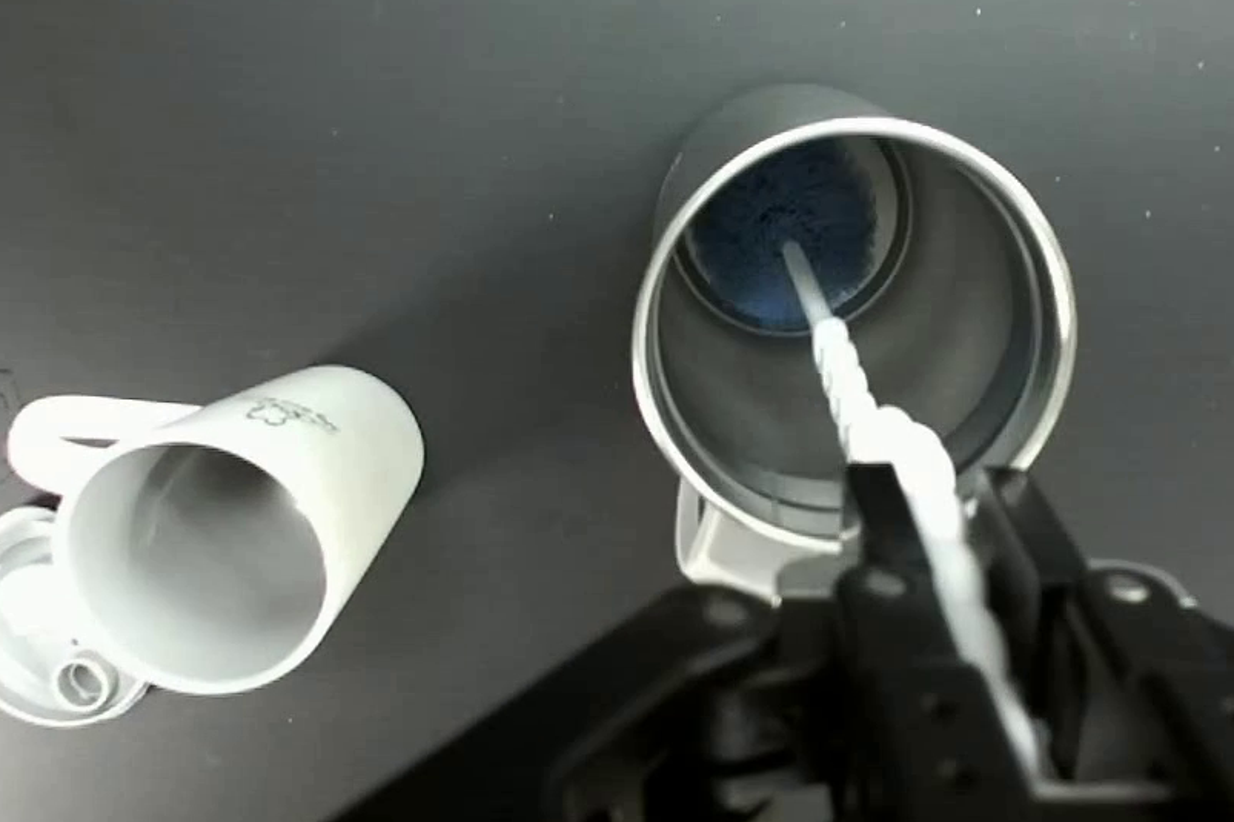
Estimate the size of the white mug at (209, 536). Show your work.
True size ≈ 10.9 cm
Edge pixels: (52, 555), (399, 515)
Size in the image = sqrt((399 - 52)^2 + (555 - 515)^2) = 349 px
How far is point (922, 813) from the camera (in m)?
0.08
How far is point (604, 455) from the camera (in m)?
0.46
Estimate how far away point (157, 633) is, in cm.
35.7
